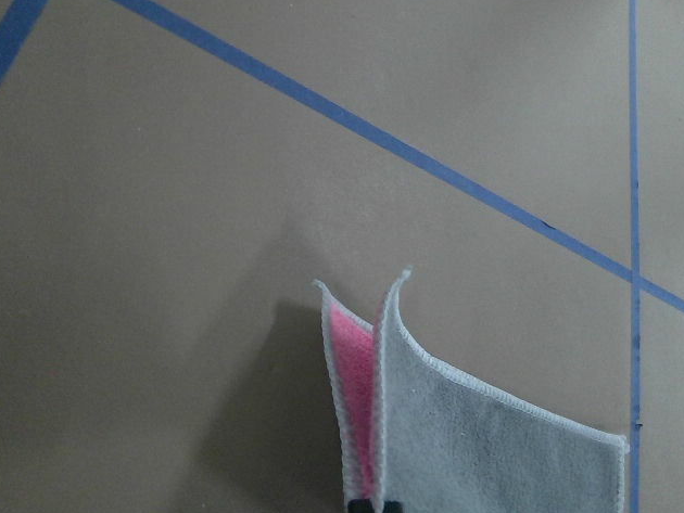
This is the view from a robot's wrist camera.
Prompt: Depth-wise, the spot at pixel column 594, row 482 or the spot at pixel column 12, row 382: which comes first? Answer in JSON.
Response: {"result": "spot at pixel column 12, row 382"}

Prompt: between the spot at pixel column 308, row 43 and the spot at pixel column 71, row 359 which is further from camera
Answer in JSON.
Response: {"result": "spot at pixel column 308, row 43"}

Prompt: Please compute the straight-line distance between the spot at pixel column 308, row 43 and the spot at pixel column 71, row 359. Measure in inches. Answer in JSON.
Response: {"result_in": 7.5}

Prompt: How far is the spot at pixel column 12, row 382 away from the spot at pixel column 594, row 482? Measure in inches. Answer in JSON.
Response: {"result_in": 11.9}

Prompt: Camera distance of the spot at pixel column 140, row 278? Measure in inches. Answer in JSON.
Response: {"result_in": 7.9}

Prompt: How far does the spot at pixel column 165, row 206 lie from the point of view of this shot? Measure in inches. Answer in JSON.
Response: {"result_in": 8.4}

